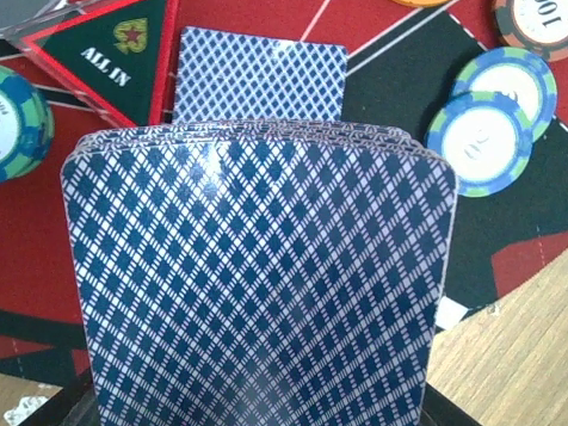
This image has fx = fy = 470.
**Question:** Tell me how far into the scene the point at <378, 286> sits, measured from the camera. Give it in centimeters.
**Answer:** Measured from the camera, the point at <378, 286> is 6.5 cm away.

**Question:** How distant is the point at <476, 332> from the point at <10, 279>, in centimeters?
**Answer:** The straight-line distance between the point at <10, 279> and the point at <476, 332> is 18.5 cm.

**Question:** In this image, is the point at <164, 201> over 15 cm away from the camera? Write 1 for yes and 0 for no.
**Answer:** 0

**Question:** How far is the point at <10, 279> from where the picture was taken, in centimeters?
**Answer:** The camera is separated from the point at <10, 279> by 16.8 cm.

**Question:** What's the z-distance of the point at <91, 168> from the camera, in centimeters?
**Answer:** From the viewpoint of this photo, the point at <91, 168> is 5.9 cm away.

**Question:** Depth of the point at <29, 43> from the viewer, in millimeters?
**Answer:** Measured from the camera, the point at <29, 43> is 161 mm away.

